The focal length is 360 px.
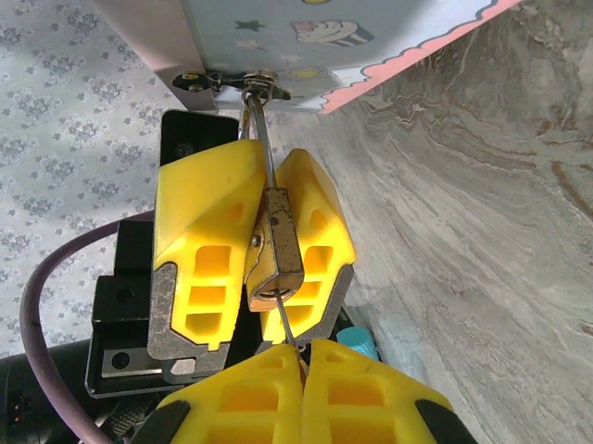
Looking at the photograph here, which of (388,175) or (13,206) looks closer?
(388,175)

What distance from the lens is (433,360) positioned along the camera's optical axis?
9.10 inches

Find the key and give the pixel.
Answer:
(286,329)

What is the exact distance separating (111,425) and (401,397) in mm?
170

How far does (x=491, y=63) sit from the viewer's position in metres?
0.12

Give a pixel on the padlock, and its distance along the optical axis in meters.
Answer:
[275,252], 0.090 meters

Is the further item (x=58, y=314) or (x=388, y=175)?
(x=58, y=314)

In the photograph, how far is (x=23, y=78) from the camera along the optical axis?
632mm

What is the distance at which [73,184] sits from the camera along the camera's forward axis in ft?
2.27

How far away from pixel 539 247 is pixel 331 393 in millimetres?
89

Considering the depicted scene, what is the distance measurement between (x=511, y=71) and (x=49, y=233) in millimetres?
819

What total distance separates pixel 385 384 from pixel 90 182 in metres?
0.76

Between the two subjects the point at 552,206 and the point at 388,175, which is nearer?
the point at 552,206

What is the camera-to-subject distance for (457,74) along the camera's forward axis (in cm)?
13.4

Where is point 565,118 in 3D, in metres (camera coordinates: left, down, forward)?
(-0.071, -0.028, 0.095)

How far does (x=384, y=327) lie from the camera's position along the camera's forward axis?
0.33 metres

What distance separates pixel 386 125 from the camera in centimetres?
20.7

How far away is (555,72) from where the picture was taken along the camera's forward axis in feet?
0.31

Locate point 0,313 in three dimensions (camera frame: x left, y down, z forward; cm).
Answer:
(60.7, 18.5, 73.1)
